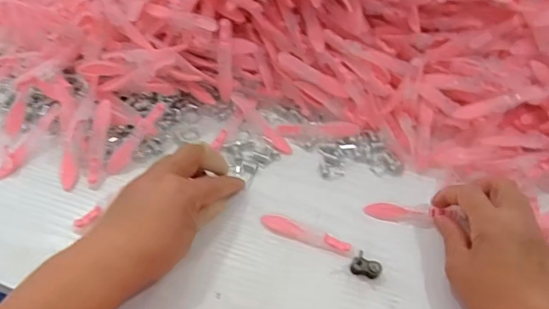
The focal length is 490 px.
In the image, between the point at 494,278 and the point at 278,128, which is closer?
the point at 494,278

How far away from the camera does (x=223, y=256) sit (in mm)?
394

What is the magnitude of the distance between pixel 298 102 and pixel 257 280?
0.604 feet

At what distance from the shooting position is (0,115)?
462mm

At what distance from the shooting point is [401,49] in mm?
497

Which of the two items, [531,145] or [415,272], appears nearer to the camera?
[415,272]

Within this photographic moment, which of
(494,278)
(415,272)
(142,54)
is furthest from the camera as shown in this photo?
(142,54)

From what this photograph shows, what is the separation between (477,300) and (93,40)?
392 millimetres

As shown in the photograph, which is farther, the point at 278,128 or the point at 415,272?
the point at 278,128

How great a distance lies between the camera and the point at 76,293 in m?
0.31

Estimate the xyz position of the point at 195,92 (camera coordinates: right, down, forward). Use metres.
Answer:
(-0.078, -0.061, 0.483)

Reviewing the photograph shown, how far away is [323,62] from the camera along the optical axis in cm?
48.6

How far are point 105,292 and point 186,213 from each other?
0.08m

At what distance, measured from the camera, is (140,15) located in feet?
1.51

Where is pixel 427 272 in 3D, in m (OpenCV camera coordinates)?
(0.124, 0.096, 0.395)

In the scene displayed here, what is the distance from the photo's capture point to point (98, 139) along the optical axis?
436 mm

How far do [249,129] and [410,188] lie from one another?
16.2 cm

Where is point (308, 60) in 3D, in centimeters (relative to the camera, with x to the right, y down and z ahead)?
(3.4, -9.4, 48.7)

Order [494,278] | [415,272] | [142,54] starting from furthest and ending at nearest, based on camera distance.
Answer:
[142,54]
[415,272]
[494,278]

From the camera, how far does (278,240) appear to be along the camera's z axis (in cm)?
40.4

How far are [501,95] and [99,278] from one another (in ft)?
1.25

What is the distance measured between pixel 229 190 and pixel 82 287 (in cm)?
13.8

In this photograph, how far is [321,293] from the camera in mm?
379
